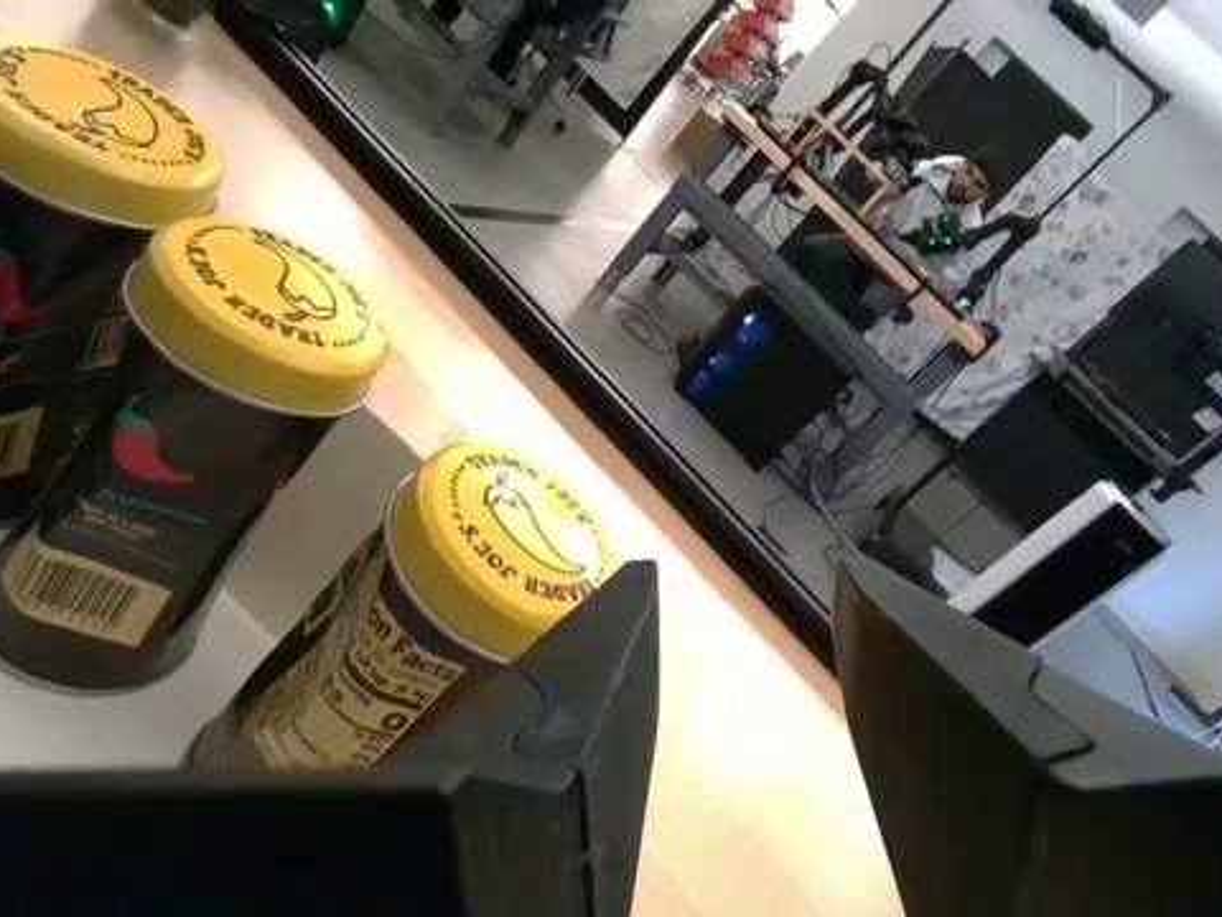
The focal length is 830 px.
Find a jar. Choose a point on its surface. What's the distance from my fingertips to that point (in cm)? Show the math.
Where the fingertips would meet: at (760, 598), depth ≈ 10.9 cm
Jar: at (255, 355), depth ≈ 15.5 cm
Ahead = object depth - fingertip depth = 15.5 - 10.9 = 4.6 cm
Right of the fingertips ≈ -9.0 cm
Down from the fingertips ≈ -3.8 cm
Straight-line distance = sqrt(ahead^2 + right^2 + down^2) = sqrt(4.6^2 + (-9.0)^2 + (-3.8)^2) = 10.8 cm
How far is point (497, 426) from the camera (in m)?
0.405
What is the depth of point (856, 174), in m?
3.137
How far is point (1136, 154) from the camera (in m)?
3.634
